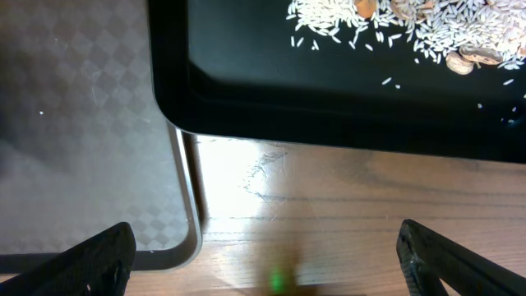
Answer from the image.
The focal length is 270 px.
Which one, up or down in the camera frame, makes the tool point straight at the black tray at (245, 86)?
up

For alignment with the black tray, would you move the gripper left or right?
left

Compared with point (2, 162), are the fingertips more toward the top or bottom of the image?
bottom

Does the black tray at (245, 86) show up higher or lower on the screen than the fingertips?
higher

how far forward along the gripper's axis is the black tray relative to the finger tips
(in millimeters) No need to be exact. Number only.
119

